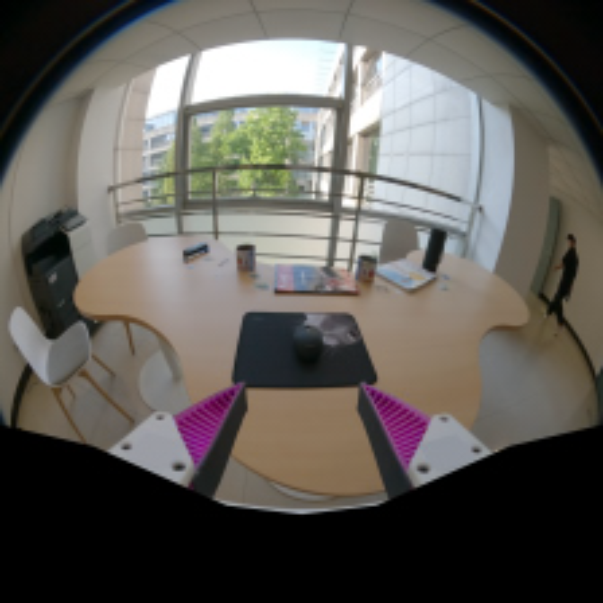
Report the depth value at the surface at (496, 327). 64.9 cm
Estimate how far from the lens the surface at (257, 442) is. 32.6 cm
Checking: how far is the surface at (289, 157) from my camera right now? 181.4 cm
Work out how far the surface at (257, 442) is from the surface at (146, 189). 265.8 cm
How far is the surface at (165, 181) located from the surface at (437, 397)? 264.3 cm
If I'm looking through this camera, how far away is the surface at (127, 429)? 85.1 cm
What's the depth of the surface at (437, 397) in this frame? 41.1 cm
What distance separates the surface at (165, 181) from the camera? 187.3 cm
